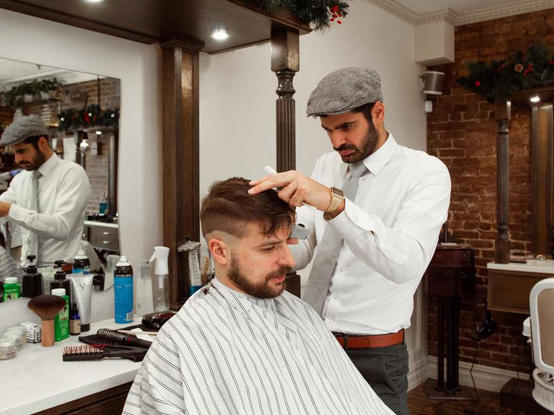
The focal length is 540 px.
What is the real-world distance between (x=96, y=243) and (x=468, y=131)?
3.48 m

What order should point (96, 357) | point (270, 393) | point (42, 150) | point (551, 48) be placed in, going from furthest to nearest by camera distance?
point (551, 48), point (42, 150), point (96, 357), point (270, 393)

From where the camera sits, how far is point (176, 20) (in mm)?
2095

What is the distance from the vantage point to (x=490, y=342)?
14.9 ft

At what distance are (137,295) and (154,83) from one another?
94 cm

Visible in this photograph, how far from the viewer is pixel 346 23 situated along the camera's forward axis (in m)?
3.67

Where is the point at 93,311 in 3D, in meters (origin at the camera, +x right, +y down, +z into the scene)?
(-0.75, 0.43, 2.19)

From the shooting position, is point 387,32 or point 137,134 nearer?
point 137,134

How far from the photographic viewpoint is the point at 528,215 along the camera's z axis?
440 cm

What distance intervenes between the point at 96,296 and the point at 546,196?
352cm

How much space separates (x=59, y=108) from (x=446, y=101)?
3573 millimetres

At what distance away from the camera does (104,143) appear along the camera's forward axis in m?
2.21

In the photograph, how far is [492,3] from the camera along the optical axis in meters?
4.29

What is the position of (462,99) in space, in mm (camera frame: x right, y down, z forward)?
(1586, -923, 4643)

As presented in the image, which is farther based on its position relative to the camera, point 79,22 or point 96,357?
point 79,22

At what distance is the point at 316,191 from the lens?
1409mm

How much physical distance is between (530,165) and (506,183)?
42 centimetres

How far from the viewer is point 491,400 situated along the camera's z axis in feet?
13.9

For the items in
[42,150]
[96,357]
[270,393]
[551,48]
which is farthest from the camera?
[551,48]

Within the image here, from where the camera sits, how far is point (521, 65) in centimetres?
388

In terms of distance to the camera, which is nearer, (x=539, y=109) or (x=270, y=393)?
(x=270, y=393)

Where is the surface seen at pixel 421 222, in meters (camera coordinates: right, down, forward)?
(0.44, 0.05, 1.66)

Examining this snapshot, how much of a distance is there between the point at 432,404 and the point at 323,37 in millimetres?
2787
